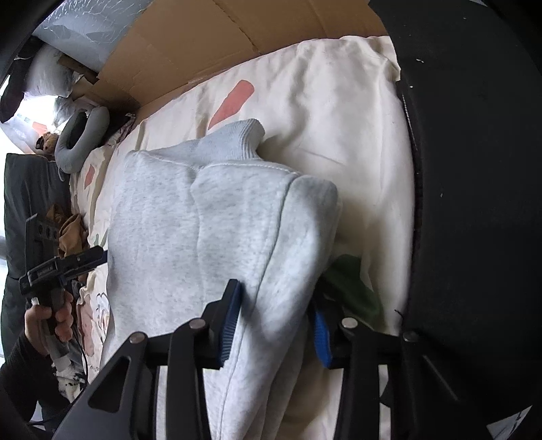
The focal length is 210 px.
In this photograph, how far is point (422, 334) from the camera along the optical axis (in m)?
0.07

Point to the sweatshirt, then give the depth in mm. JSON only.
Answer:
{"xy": [203, 237], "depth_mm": 137}

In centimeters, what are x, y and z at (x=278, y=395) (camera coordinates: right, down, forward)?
(0.4, 11.2, 10.8)

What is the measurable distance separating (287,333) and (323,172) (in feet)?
0.36

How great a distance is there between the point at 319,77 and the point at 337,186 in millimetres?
125

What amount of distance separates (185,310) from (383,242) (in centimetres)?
14.8

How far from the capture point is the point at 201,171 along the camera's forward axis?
143 millimetres

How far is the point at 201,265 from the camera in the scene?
138 mm

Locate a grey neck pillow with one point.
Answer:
(81, 135)

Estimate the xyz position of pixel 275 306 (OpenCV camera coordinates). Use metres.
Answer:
(0.002, 0.038, 0.099)

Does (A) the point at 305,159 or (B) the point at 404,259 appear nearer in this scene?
(B) the point at 404,259

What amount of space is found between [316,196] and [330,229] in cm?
1.8

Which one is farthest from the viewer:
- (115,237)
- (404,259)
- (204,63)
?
(204,63)

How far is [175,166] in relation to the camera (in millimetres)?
161

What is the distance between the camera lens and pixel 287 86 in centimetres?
18.1

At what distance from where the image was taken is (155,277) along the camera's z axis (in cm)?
16.4

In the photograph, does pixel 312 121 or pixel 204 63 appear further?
pixel 204 63

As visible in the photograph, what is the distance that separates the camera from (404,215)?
0.339ft

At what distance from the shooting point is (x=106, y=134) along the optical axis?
18.46 inches
